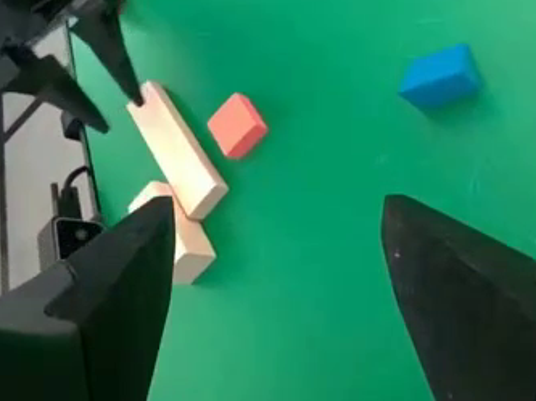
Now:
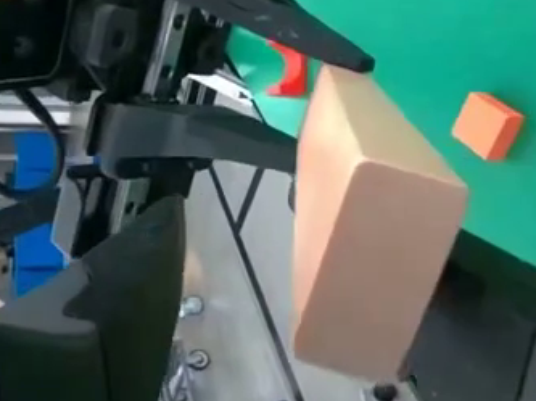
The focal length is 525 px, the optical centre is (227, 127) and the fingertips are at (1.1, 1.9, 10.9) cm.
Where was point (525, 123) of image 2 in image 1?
[267, 133]
